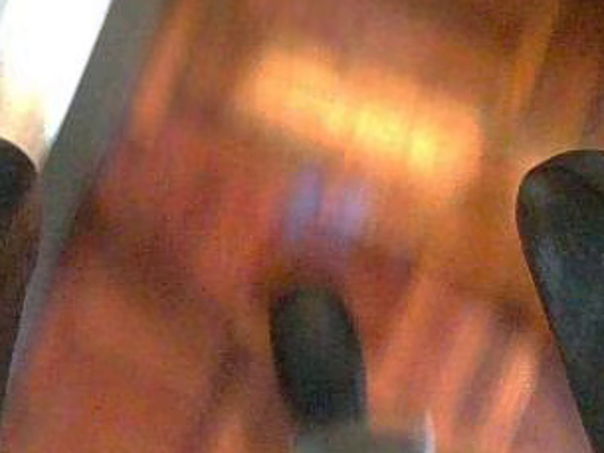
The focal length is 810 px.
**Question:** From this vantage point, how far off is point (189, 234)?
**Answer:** 63.9 centimeters

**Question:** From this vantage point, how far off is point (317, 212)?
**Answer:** 64.5 centimeters

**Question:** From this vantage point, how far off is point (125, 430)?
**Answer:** 64.8 centimeters

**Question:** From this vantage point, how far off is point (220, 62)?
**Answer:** 63.3 centimeters

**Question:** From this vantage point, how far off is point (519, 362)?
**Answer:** 66.2 centimeters

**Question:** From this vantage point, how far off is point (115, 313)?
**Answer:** 63.9 centimeters

